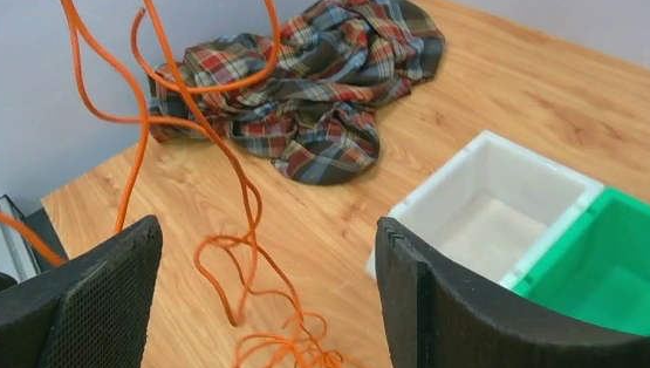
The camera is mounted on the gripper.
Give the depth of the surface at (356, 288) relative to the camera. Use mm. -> I'd estimate 503 mm.
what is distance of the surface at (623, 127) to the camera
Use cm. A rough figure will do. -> The depth is 60 cm.
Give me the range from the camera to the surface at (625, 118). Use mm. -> It's about 606 mm away.
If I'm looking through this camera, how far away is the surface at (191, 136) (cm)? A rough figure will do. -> Its depth is about 70 cm.
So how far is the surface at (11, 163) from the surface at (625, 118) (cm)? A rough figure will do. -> Roughly 78 cm in a straight line.
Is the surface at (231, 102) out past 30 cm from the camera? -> yes
